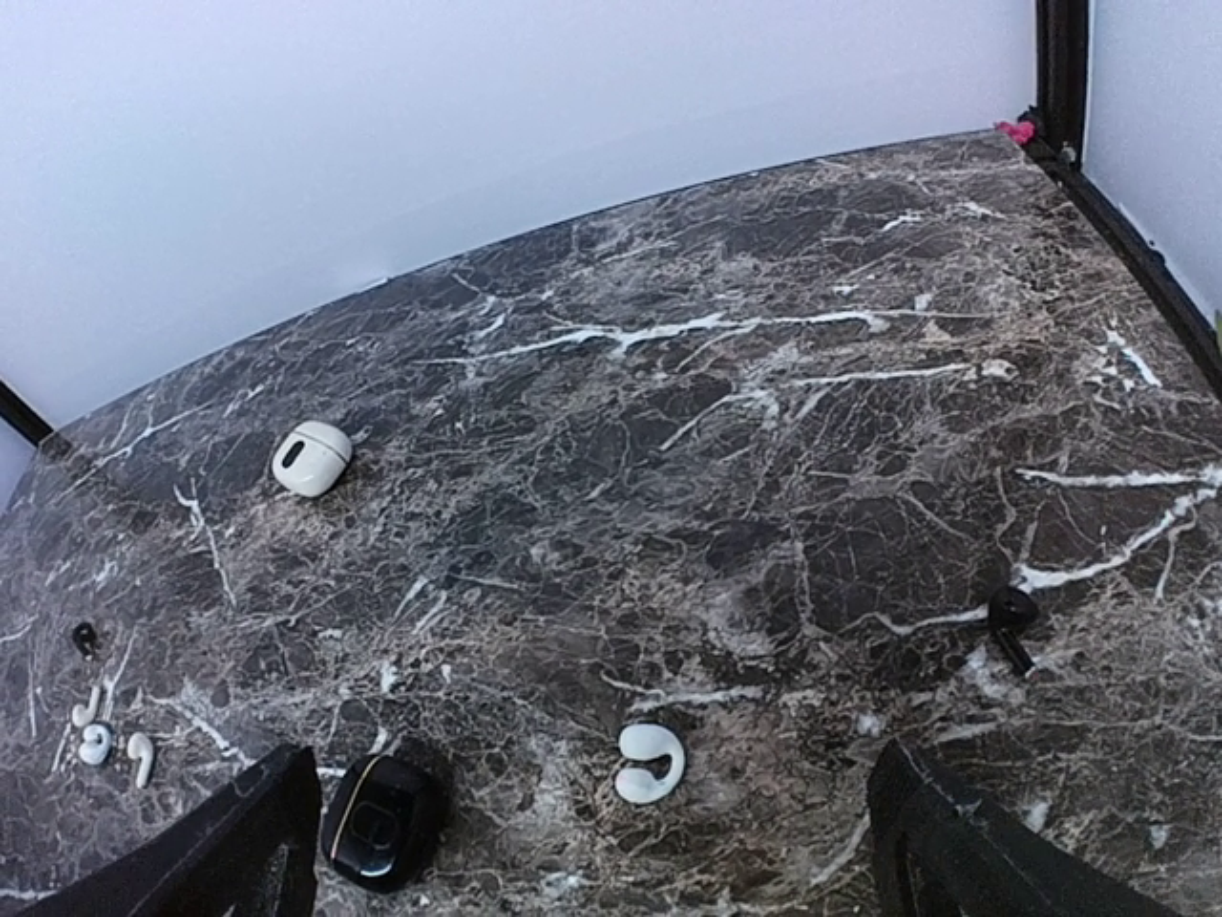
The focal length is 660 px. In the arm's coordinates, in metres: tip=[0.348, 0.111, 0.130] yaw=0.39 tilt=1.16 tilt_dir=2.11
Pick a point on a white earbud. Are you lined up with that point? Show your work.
White earbud: pixel (642, 740)
Going straight down, the gripper lands at: (720, 852)
Offset right in the picture ≈ -0.023 m
Offset up in the picture ≈ 0.040 m
Picture right, in the arm's axes = (cos(yaw), sin(yaw)) = (cos(0.39), sin(0.39)) = (0.925, 0.380)
Picture up, in the arm's axes = (-sin(yaw), cos(yaw)) = (-0.380, 0.925)
Move = offset right × picture right + offset up × picture up = -0.023 × (0.925, 0.380) + 0.040 × (-0.380, 0.925) = (-0.036, 0.028) m
Goal = tip + move = (0.348, 0.111) + (-0.036, 0.028) = (0.312, 0.139) m
Distance to move = √((-0.036)² + 0.028²) = 0.046 m
Lined up (within 0.02 m)? 0.046 ≥ 0.02, so no
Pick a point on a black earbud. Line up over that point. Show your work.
Black earbud: pixel (1012, 610)
Going straight down, the gripper lands at: (720, 852)
Offset right in the picture ≈ 0.110 m
Offset up in the picture ≈ 0.059 m
Picture right, in the arm's axes = (cos(yaw), sin(yaw)) = (cos(0.39), sin(0.39)) = (0.925, 0.380)
Picture up, in the arm's axes = (-sin(yaw), cos(yaw)) = (-0.380, 0.925)
Move = offset right × picture right + offset up × picture up = 0.110 × (0.925, 0.380) + 0.059 × (-0.380, 0.925) = (0.079, 0.096) m
Goal = tip + move = (0.348, 0.111) + (0.079, 0.096) = (0.427, 0.207) m
Distance to move = √(0.079² + 0.096²) = 0.124 m
Lined up before moving (within 0.02 m)? 0.124 ≥ 0.02, so no
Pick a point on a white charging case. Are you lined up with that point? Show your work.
White charging case: pixel (312, 459)
Going straight down, the gripper lands at: (720, 852)
Offset right in the picture ≈ -0.203 m
Offset up in the picture ≈ 0.203 m
Picture right, in the arm's axes = (cos(yaw), sin(yaw)) = (cos(0.39), sin(0.39)) = (0.925, 0.380)
Picture up, in the arm's axes = (-sin(yaw), cos(yaw)) = (-0.380, 0.925)
Move = offset right × picture right + offset up × picture up = -0.203 × (0.925, 0.380) + 0.203 × (-0.380, 0.925) = (-0.265, 0.111) m
Goal = tip + move = (0.348, 0.111) + (-0.265, 0.111) = (0.083, 0.222) m
Distance to move = √((-0.265)² + 0.111²) = 0.287 m
Lined up (within 0.02 m)? 0.287 ≥ 0.02, so no
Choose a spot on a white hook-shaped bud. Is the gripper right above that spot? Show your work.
White hook-shaped bud: pixel (142, 749)
Going straight down, the gripper lands at: (720, 852)
Offset right in the picture ≈ -0.305 m
Offset up in the picture ≈ 0.036 m
Picture right, in the arm's axes = (cos(yaw), sin(yaw)) = (cos(0.39), sin(0.39)) = (0.925, 0.380)
Picture up, in the arm's axes = (-sin(yaw), cos(yaw)) = (-0.380, 0.925)
Move = offset right × picture right + offset up × picture up = -0.305 × (0.925, 0.380) + 0.036 × (-0.380, 0.925) = (-0.296, -0.083) m
Goal = tip + move = (0.348, 0.111) + (-0.296, -0.083) = (0.052, 0.028) m
Distance to move = √((-0.296)² + (-0.083)²) = 0.307 m
Lined up (within 0.02 m)? 0.307 ≥ 0.02, so no
